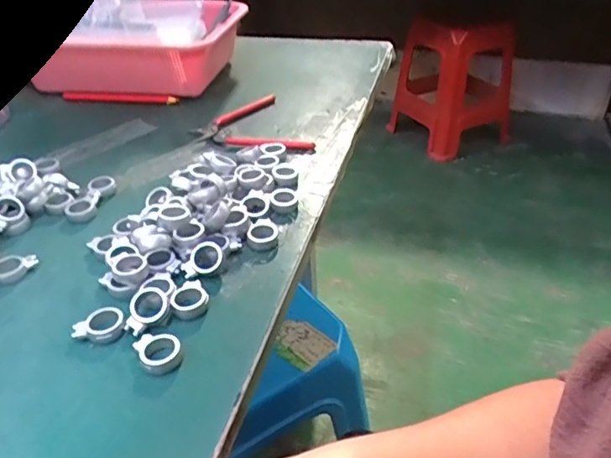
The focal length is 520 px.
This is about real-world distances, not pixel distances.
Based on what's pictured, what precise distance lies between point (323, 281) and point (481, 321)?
1.387 feet

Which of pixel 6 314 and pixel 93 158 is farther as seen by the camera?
pixel 93 158

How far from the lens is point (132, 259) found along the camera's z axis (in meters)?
0.396

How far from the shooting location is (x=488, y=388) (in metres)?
1.193

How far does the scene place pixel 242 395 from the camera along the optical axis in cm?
31.7

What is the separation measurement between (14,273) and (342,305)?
3.372ft

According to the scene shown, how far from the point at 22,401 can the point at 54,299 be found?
0.091 metres

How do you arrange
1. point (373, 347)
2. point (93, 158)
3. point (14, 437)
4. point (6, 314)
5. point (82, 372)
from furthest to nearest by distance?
point (373, 347) → point (93, 158) → point (6, 314) → point (82, 372) → point (14, 437)

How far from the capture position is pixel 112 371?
0.334 meters

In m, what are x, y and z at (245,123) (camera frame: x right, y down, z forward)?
(-0.072, -0.126, 0.628)

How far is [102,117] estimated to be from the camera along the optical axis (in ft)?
2.249

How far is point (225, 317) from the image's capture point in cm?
36.9

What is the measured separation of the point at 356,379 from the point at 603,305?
100.0 cm

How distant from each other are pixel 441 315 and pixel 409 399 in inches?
10.55

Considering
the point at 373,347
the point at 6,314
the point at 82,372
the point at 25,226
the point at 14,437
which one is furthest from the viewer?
the point at 373,347

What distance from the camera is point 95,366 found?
1.111 feet

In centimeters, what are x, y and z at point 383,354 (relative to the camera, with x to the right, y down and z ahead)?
(18.3, 29.7, 124.0)

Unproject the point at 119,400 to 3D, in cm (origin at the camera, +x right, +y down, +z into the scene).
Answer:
(-11.2, 10.4, 31.8)

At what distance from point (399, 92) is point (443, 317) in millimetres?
914

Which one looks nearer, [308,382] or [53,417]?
[53,417]

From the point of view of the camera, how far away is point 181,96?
2.223 ft

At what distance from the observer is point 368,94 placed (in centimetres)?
67.9

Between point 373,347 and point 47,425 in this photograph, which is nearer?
point 47,425
